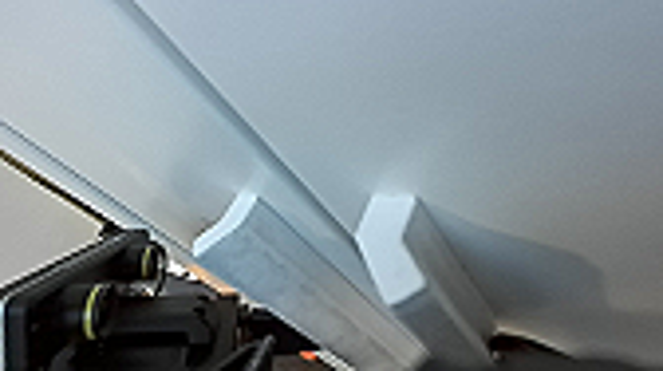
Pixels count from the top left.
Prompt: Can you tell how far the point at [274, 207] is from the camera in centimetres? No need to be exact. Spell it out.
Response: Twelve centimetres

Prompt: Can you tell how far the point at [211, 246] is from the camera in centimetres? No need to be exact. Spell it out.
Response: Twelve centimetres

